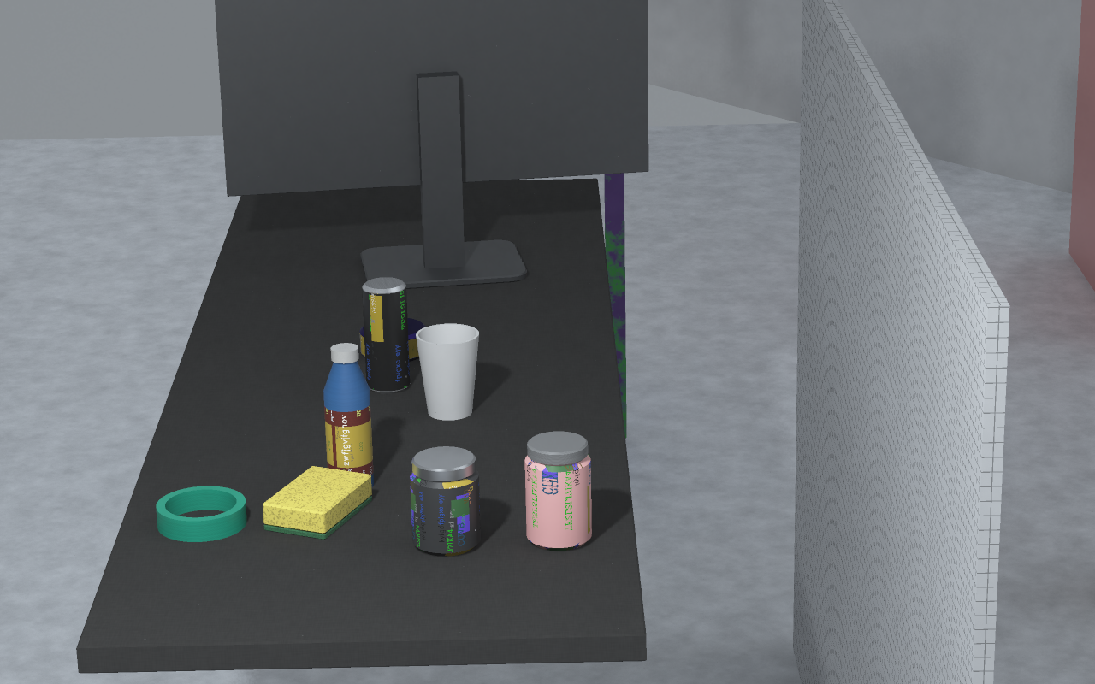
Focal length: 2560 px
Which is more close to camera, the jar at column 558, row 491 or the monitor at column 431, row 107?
It looks like the jar is nearer.
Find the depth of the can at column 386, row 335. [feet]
Depth: 10.1 feet.
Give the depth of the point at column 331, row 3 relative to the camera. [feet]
Looks like 11.2 feet.
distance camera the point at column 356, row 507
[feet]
The depth is 9.1 feet.
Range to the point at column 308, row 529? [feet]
About 8.9 feet from the camera.
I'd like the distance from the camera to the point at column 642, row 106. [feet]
Its depth is about 11.6 feet.
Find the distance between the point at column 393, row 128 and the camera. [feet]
Looks like 11.4 feet.
